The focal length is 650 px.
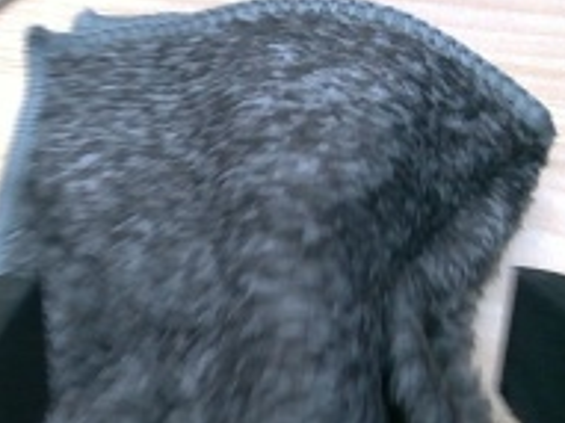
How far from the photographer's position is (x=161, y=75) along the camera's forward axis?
16.0 cm

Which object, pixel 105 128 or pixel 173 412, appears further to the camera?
pixel 105 128

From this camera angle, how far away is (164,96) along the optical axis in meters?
0.16

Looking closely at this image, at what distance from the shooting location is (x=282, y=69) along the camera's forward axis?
0.14 meters

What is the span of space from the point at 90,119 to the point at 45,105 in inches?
0.54

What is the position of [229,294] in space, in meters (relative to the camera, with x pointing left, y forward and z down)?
(0.011, 0.132, 0.017)

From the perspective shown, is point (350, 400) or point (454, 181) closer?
point (350, 400)

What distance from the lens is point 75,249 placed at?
0.14 metres

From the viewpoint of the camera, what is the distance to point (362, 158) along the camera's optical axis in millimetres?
128

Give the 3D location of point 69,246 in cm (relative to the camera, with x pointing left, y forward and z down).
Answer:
(4.8, 14.0, 0.8)

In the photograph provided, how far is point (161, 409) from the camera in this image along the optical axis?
0.13m

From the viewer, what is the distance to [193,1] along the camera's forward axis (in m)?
0.20

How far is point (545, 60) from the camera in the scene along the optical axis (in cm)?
19.3

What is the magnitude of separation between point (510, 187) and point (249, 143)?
60mm

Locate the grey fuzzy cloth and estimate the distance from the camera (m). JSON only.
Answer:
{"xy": [273, 294], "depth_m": 0.121}

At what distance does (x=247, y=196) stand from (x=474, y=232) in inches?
1.93

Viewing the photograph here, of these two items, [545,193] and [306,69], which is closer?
[306,69]

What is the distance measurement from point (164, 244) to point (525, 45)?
0.12 metres
